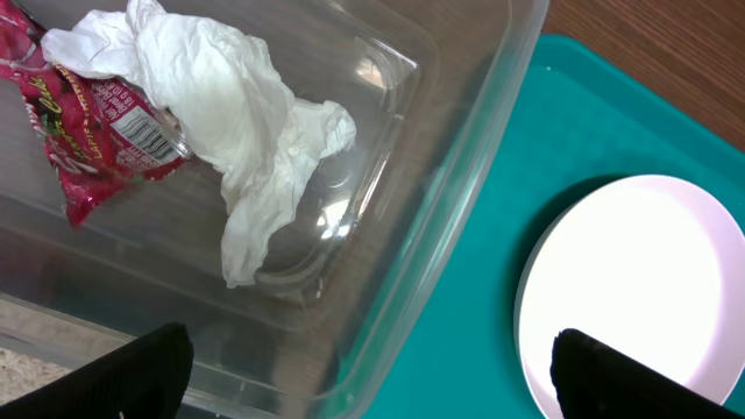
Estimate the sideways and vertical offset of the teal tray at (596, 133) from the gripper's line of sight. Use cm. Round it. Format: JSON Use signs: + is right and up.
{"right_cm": 15, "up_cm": 1}
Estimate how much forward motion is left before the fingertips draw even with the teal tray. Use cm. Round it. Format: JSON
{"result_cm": 19}
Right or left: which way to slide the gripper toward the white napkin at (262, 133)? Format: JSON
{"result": "left"}
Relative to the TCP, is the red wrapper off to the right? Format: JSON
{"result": false}
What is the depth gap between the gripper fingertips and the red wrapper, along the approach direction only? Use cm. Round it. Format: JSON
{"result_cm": 10}
